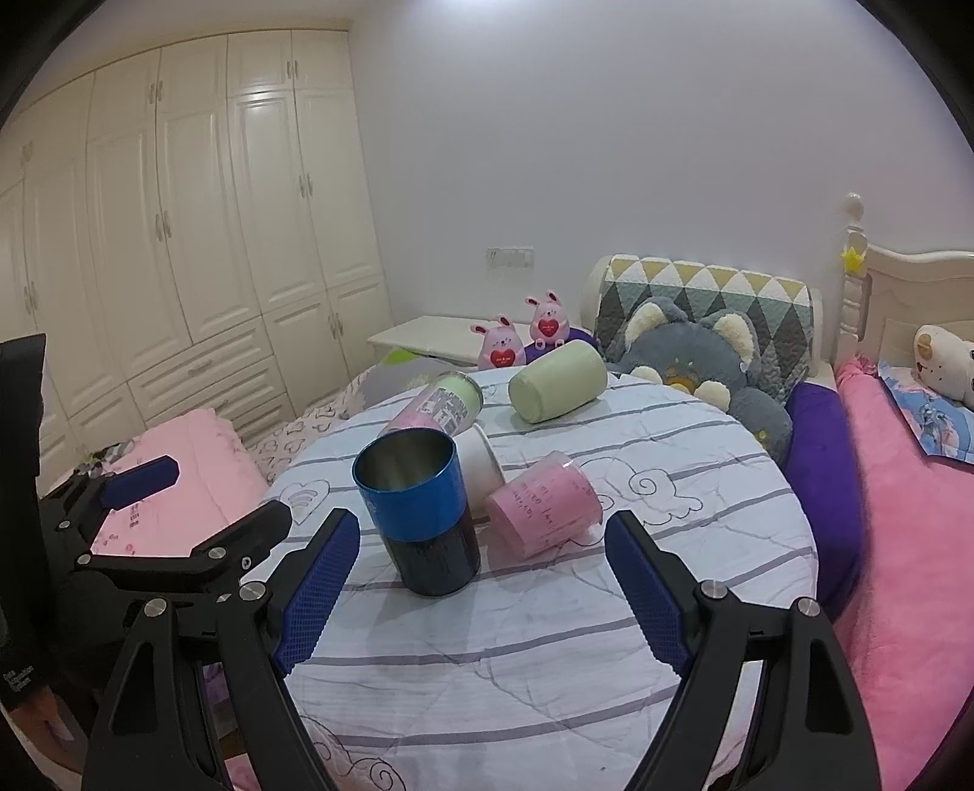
Input: Tell me whether the pink cup has to head closer to the camera or farther from the camera to reach the grey plush toy.
Output: farther
Input: With the pink cup as the reference, is the grey plush toy to its left or right in the image?
Output: right
Input: Vertical direction only, in the image: which way is the grey plush toy from the pink cup, up or down?
Output: up
Input: With the gripper fingers opening to 5 centimetres, is the pink cup too wide to fit between them?
Output: Yes
